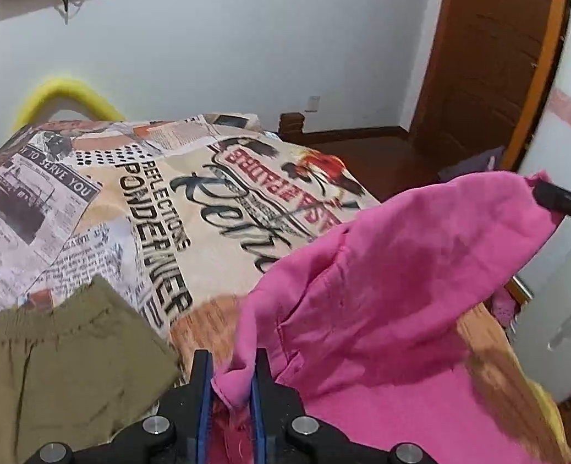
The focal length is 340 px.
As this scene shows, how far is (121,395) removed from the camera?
0.947 ft

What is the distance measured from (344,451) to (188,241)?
40.5 centimetres

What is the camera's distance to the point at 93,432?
9.87 inches

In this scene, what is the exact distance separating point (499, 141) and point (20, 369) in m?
2.240

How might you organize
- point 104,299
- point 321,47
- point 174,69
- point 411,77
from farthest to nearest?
point 411,77
point 321,47
point 174,69
point 104,299

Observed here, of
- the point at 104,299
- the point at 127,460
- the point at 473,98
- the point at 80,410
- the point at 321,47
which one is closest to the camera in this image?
the point at 127,460

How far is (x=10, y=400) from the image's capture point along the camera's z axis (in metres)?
0.226

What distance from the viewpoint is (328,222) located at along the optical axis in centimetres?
49.7

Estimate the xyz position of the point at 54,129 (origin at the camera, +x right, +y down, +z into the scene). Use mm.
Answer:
(-421, -210, 507)

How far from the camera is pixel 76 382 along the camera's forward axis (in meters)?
0.282

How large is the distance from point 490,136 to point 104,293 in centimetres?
212.0

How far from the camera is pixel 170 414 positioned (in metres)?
0.076

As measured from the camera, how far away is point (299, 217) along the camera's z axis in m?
0.497

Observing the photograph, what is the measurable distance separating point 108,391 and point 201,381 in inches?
10.94

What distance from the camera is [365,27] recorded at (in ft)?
5.305

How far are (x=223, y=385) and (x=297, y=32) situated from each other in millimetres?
1684

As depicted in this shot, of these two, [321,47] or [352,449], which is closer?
[352,449]

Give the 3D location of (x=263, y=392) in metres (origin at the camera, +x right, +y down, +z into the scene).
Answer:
(-0.005, 0.046, 0.089)

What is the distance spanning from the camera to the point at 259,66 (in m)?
1.459

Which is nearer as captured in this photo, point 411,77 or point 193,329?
point 193,329

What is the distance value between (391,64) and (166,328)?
2.122m

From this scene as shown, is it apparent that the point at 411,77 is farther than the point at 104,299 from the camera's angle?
Yes

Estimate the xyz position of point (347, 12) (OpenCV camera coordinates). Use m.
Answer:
(0.370, -1.160, 1.500)
